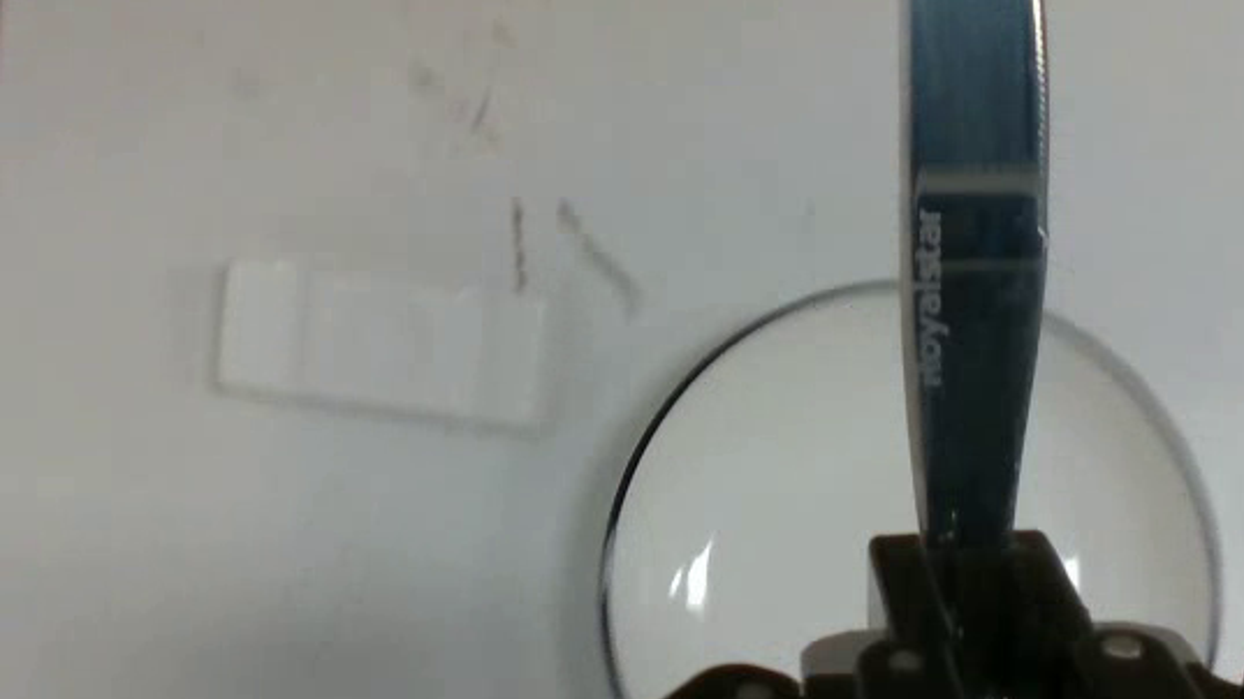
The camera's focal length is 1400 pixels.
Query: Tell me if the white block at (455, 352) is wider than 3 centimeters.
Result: Yes.
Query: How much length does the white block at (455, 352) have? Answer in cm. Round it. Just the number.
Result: 10
